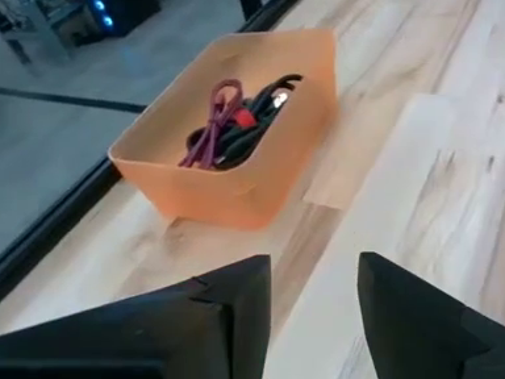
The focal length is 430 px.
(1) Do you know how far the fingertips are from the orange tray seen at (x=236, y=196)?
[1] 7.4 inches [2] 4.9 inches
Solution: [1]
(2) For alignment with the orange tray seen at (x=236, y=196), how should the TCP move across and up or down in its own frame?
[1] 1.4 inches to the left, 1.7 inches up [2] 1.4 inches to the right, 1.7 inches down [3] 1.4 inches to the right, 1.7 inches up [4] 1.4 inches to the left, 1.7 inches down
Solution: [4]
